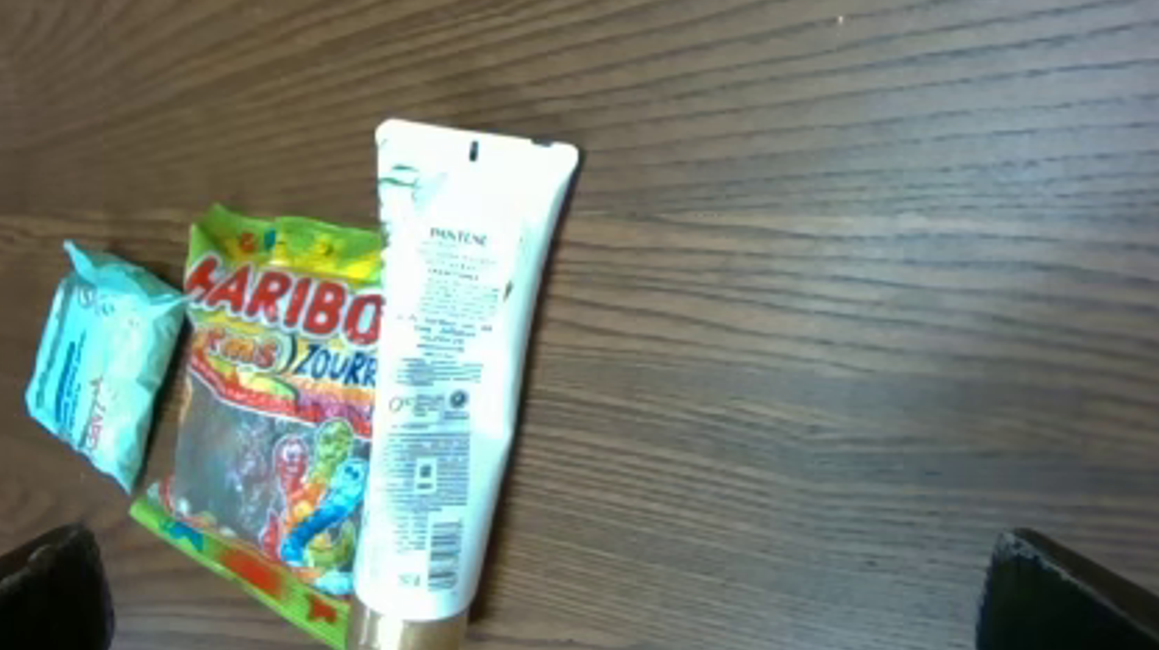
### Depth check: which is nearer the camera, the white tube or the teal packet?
white tube

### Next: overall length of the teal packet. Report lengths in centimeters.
10.2

